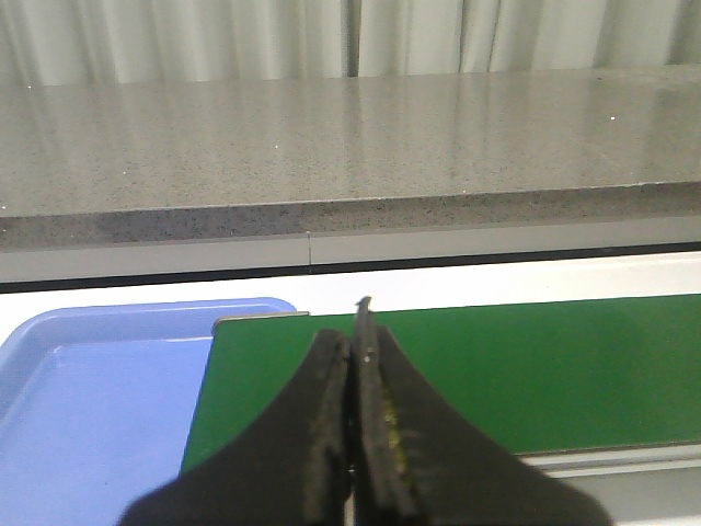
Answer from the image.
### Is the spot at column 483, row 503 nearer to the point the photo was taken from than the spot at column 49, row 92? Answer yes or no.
yes

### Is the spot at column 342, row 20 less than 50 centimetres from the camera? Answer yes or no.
no

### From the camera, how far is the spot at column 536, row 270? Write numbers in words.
sixty-three centimetres

